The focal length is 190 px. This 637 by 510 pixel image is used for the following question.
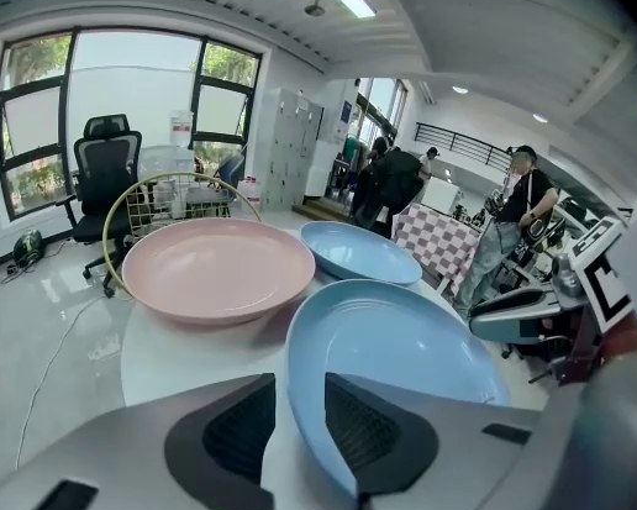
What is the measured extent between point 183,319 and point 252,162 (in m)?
3.186

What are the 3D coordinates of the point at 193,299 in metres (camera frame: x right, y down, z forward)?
(-0.139, 0.047, 0.176)

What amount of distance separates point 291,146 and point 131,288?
306.3 centimetres

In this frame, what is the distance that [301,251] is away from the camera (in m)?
0.278

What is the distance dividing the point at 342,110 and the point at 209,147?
2.833 m

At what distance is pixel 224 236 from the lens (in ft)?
0.992

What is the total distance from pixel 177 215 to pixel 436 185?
2689 millimetres

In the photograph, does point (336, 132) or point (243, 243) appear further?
point (336, 132)

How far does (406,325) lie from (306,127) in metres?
3.283

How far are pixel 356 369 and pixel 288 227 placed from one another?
237.1 centimetres

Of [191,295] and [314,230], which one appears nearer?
[191,295]

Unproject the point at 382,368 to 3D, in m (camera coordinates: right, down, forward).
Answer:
(0.059, 0.098, 0.144)

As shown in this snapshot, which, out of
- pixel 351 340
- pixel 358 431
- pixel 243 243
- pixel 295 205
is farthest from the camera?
pixel 295 205

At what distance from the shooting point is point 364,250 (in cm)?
42.4

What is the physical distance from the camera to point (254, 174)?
2742 mm

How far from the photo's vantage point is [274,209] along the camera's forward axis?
2958 millimetres

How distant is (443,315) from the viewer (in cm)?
18.5

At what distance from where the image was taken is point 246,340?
15.4 centimetres

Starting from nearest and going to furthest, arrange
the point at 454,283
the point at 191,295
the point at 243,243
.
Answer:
the point at 191,295
the point at 243,243
the point at 454,283

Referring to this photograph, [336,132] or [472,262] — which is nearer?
[472,262]

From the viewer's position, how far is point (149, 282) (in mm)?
171

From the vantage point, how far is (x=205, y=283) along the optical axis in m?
0.206

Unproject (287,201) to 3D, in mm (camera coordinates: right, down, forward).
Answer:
(-514, -899, 3092)
